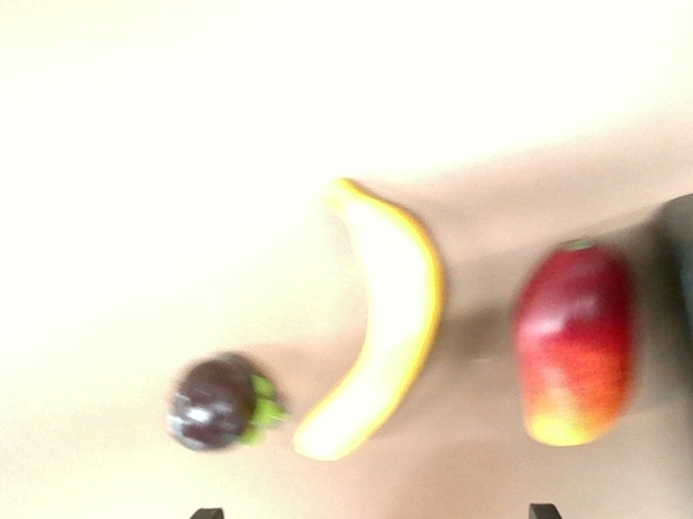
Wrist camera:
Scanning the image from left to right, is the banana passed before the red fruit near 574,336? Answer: yes
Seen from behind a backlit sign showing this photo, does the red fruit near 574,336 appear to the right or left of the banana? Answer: left
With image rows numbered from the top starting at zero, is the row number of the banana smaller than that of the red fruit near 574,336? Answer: yes
